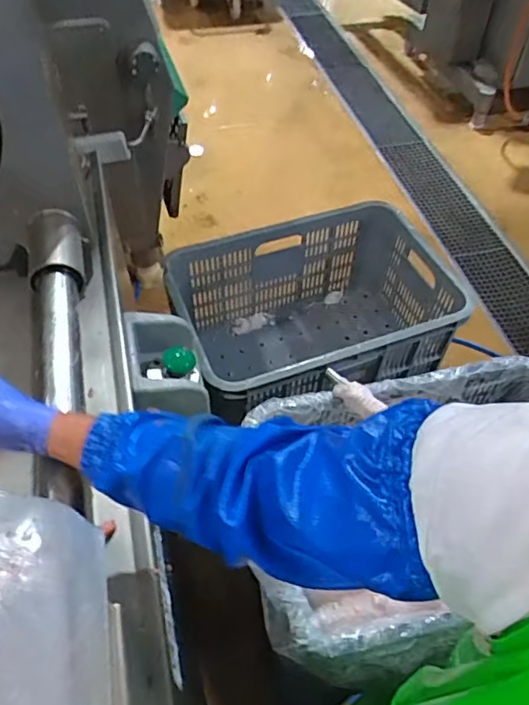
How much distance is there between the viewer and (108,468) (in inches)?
19.00

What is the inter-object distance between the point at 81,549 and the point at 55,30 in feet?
4.502

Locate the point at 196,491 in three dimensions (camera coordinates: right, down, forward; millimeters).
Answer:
(-54, 110, 436)

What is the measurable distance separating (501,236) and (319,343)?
1698mm

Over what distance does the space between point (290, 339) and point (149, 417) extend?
836 mm

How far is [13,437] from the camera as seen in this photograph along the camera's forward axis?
508 millimetres

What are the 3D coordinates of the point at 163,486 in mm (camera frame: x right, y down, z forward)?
(-85, 113, 461)

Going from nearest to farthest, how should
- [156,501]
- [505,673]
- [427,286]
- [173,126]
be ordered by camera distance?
[505,673] → [156,501] → [427,286] → [173,126]

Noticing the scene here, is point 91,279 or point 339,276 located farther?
point 339,276

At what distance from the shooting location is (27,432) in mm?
505

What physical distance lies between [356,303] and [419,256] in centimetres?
26.6

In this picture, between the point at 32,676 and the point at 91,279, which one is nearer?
the point at 32,676

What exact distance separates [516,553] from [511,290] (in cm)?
226.2

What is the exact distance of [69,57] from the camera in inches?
53.59

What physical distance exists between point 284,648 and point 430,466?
1.639 ft

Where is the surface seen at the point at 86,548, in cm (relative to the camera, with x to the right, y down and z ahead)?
(-12.0, 13.2, 37.0)

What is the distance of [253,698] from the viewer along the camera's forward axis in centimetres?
124.3

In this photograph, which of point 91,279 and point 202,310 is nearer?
point 91,279

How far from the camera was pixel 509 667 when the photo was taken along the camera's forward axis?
25.0cm

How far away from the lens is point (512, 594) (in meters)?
0.246

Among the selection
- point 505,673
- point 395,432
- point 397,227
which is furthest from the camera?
point 397,227

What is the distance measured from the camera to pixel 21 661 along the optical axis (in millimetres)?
286

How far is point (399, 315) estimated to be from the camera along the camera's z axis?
1.326 metres
